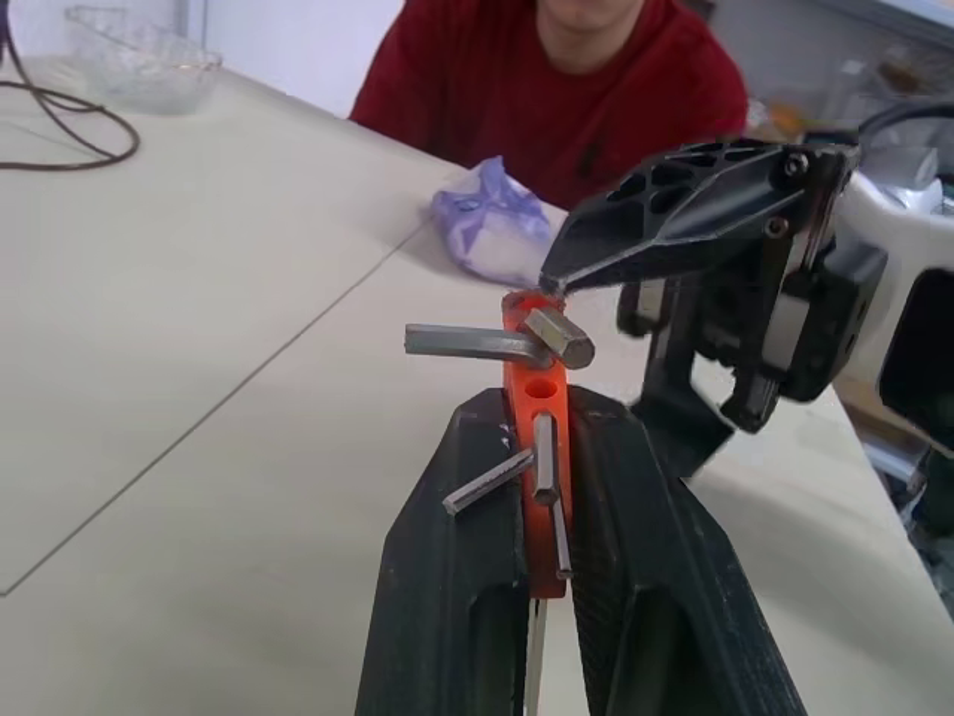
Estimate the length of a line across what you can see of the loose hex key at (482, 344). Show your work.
Actual span ≈ 2.1 cm
Endpoints: (404, 336), (549, 351)
Apparent span = √((549 − 404)² + (351 − 336)²) = 146 px
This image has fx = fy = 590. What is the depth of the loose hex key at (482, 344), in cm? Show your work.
Distance = focal length × actual span / apparent span = 590 × 2.1 / 146 = 8.5 cm
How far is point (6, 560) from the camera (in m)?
0.19
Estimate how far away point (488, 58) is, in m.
0.71
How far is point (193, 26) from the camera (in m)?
0.85
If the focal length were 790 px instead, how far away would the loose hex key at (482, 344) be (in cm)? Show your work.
Distance = focal length × actual span / apparent span = 790 × 2.1 / 146 = 11.4 cm
